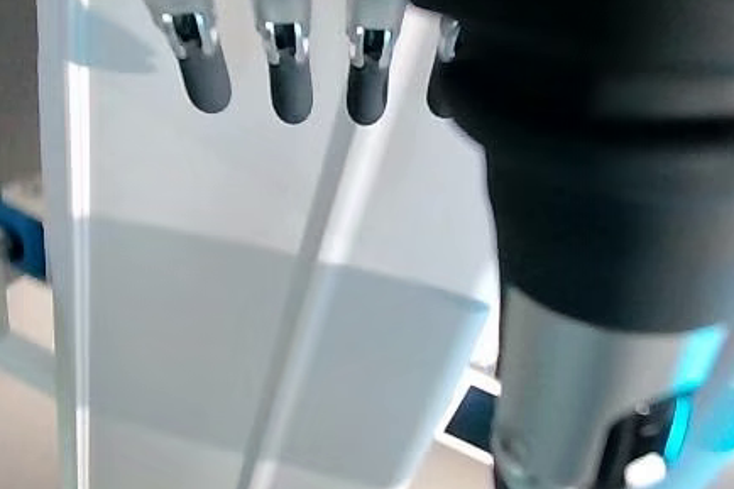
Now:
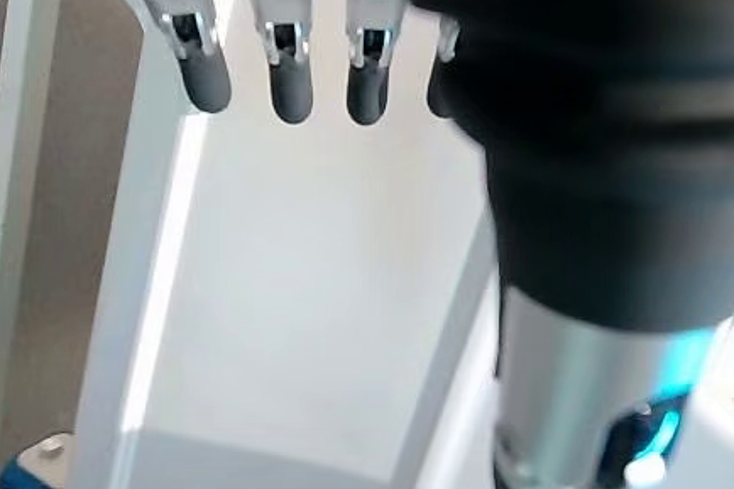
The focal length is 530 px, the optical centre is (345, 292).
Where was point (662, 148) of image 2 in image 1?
on the gripper
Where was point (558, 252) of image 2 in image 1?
on the gripper
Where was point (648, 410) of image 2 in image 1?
on the gripper
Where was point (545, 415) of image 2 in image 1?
on the gripper
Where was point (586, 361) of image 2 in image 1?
on the gripper
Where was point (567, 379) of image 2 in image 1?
on the gripper
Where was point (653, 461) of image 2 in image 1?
on the gripper
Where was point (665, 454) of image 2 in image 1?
on the gripper
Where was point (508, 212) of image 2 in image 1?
on the gripper
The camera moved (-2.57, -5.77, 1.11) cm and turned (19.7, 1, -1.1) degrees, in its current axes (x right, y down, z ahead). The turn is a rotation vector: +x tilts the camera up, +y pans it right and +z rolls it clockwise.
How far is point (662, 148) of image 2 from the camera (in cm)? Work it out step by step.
Match in image 1: it moves with the camera, so can't triangulate
Depth: about 4.8 cm
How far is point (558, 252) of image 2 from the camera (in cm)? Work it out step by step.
Match in image 1: it moves with the camera, so can't triangulate
Depth: about 5.9 cm
